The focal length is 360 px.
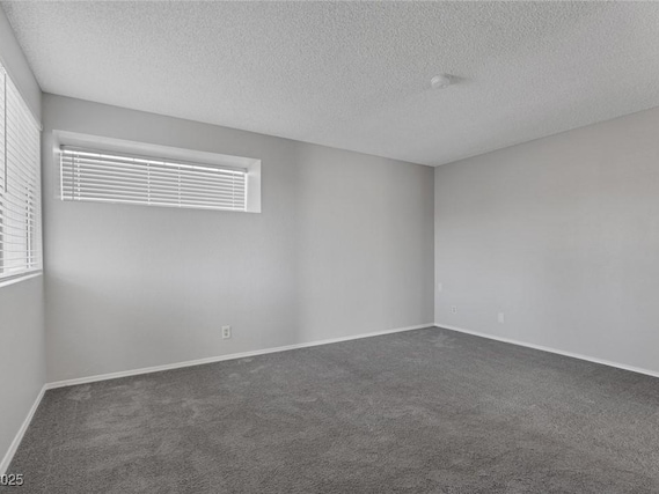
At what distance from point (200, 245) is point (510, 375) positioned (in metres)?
3.29

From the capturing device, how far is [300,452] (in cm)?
207

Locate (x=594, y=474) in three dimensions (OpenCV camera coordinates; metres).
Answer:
(1.39, 1.19, 1.88)

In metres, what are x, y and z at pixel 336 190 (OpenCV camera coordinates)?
(0.09, -0.74, 4.68)

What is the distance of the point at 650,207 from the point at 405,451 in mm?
3316

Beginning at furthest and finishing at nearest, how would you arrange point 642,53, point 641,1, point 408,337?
point 408,337 > point 642,53 > point 641,1

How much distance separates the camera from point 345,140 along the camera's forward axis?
14.3 feet

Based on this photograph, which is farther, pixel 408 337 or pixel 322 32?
pixel 408 337

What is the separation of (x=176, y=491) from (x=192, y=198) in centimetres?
280

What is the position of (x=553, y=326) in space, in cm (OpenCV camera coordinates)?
(257, 92, 413)

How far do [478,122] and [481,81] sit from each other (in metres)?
0.95

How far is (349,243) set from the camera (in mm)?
4797

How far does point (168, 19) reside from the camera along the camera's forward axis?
6.81ft

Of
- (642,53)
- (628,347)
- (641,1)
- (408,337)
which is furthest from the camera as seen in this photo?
(408,337)

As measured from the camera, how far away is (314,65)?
2.60m

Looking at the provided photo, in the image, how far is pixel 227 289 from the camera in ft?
12.7

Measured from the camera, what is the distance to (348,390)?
9.86 feet

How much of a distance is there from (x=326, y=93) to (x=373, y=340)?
3.08 meters

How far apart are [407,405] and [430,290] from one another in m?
3.07

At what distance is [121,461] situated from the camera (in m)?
1.99

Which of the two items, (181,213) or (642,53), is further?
(181,213)

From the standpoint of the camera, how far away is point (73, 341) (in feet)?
10.2

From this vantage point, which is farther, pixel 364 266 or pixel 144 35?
pixel 364 266
